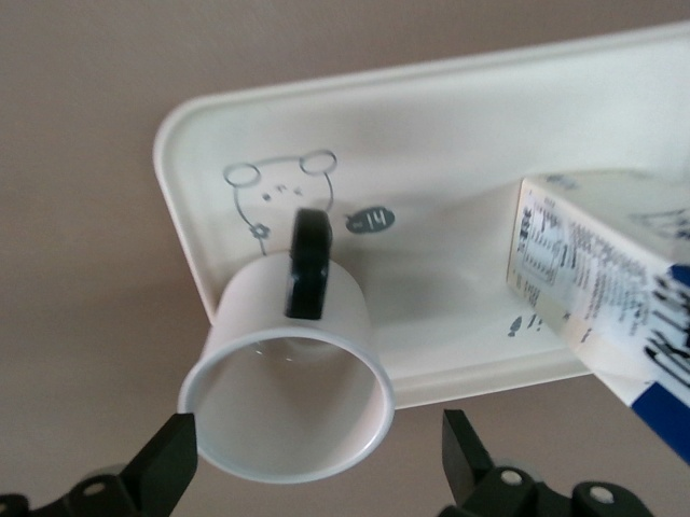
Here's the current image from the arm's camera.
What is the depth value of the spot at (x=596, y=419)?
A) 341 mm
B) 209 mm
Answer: A
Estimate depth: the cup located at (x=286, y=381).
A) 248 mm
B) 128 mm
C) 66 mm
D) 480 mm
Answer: A
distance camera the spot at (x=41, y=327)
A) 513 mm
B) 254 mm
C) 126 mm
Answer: B
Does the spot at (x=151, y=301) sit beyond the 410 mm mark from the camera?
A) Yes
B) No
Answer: B
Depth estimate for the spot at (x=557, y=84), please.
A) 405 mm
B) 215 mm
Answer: B
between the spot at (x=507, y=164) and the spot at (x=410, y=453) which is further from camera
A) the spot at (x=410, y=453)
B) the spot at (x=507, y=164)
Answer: A
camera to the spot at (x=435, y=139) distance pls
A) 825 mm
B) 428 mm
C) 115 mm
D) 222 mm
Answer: D
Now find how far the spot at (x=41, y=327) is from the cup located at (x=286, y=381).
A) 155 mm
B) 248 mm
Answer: A
